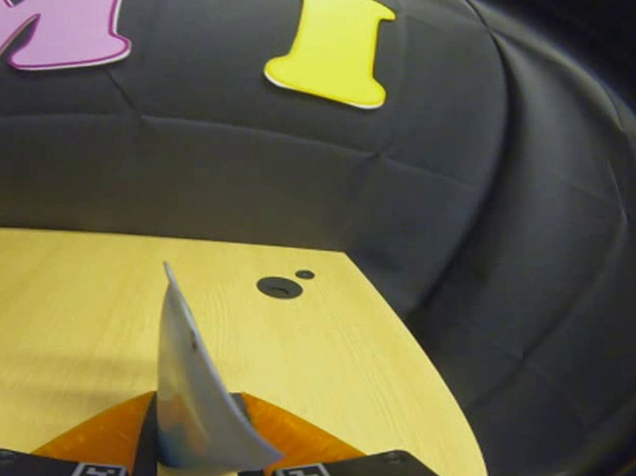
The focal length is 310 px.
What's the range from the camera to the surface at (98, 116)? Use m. 0.277 m.
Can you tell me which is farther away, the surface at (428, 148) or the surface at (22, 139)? The surface at (428, 148).
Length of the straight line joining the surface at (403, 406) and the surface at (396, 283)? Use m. 0.432 m.
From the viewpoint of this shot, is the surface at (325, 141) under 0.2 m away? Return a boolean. False
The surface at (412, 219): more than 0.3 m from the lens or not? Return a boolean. True
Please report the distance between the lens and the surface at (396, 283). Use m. 0.648 m.
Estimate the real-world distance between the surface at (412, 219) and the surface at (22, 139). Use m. 0.621 m.
